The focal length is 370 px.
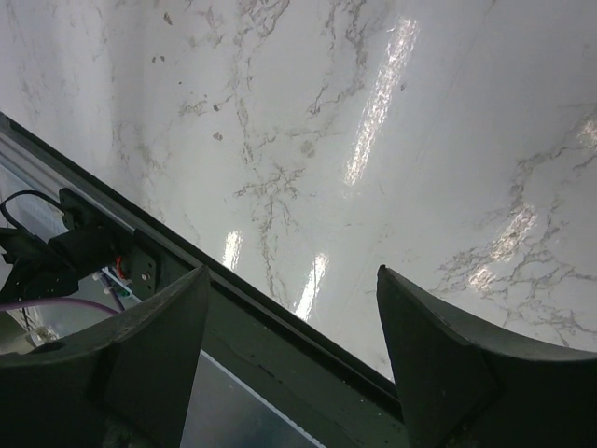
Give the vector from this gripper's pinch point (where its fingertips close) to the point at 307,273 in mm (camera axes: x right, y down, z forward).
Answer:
(12, 24, 188)

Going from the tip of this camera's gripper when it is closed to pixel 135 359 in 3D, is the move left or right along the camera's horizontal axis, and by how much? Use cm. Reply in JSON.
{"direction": "left", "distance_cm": 3.4}

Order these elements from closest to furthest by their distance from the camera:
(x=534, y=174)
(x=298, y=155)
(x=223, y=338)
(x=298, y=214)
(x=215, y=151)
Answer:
(x=534, y=174)
(x=298, y=155)
(x=298, y=214)
(x=215, y=151)
(x=223, y=338)

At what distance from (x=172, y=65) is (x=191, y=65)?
0.024 metres

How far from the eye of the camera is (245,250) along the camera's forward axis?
1.210 ft

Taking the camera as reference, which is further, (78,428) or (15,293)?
(15,293)

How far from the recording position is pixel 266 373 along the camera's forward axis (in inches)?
16.84

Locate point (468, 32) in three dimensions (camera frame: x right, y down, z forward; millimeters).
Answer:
(96, -107, 200)

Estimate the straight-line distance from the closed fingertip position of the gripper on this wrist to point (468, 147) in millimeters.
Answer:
148

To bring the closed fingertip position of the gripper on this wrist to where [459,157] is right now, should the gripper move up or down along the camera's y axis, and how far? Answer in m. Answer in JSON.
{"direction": "up", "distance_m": 0.063}

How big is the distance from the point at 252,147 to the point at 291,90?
64 mm

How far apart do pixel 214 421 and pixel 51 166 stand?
1.460 ft

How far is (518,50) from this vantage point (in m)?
0.192

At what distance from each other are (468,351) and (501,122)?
0.598ft

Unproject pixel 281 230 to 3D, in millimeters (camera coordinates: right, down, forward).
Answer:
(-14, 5, 333)

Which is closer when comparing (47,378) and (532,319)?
(47,378)

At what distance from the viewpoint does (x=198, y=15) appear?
0.289 m

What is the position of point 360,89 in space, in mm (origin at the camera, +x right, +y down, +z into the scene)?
(43, -91, 244)

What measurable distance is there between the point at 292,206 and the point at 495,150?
6.30 inches

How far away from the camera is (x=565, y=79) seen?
187 millimetres

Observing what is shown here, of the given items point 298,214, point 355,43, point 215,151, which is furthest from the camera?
point 215,151

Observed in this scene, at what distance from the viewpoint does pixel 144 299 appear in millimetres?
502

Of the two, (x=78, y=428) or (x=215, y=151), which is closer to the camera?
(x=78, y=428)

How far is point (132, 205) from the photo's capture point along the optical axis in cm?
45.1

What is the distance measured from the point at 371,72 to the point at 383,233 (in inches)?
4.55

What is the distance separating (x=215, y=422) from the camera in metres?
0.550

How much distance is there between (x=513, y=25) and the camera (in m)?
0.189
